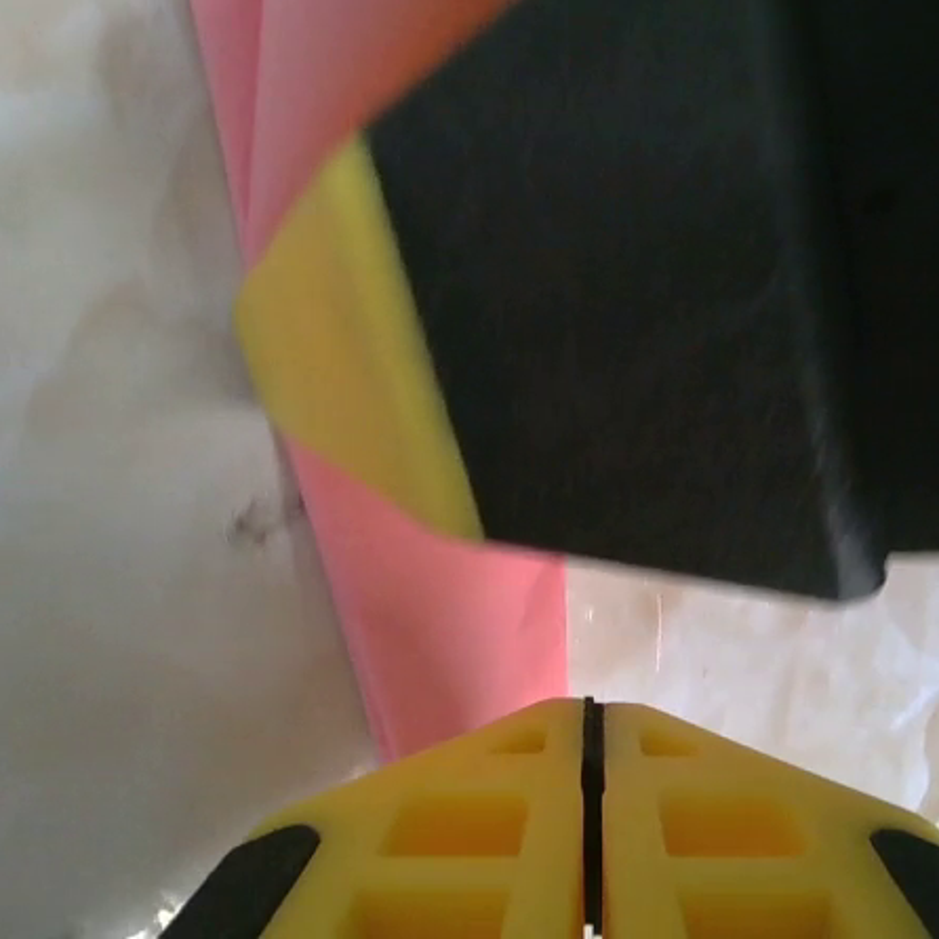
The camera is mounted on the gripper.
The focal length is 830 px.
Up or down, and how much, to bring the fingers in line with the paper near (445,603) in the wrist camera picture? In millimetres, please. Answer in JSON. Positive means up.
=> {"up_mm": 6}
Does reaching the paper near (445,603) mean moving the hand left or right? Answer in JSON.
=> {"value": "left"}
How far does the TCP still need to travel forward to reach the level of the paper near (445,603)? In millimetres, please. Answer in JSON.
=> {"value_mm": 18}
